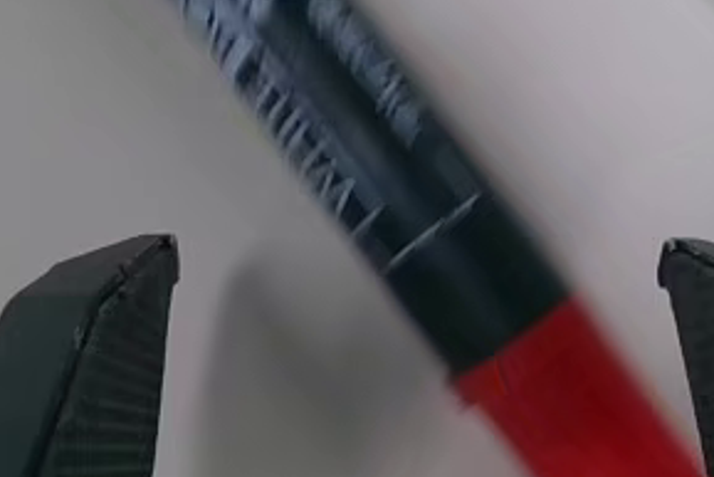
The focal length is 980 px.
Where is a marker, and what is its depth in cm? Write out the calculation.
Location: (361, 137)
Edges: (315, 192), (430, 107)
Size in pixels = √((430 − 315)² + (192 − 107)²) = 143 px
Real size ≈ 1.7 cm
Depth = focal length × real size ÷ size in pixels = 980 × 1.7 ÷ 143 = 11.7 cm
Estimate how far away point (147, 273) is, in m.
0.091
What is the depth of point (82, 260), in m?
0.089
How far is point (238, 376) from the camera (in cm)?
11.6
